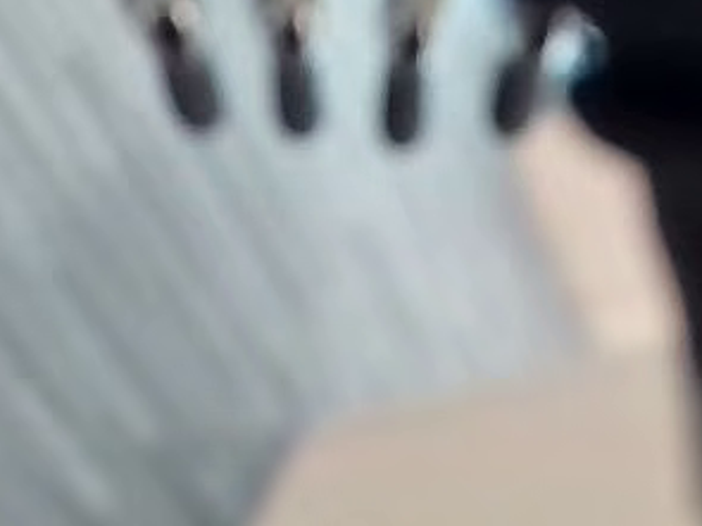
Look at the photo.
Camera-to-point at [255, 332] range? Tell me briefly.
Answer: The depth of the point at [255, 332] is 105.7 cm.
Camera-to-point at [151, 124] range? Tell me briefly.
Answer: The depth of the point at [151, 124] is 99.9 cm.
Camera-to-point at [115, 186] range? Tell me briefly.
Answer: The depth of the point at [115, 186] is 92.6 cm.
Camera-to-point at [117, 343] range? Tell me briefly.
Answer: The depth of the point at [117, 343] is 86.5 cm.
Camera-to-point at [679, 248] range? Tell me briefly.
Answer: The depth of the point at [679, 248] is 10.3 cm.
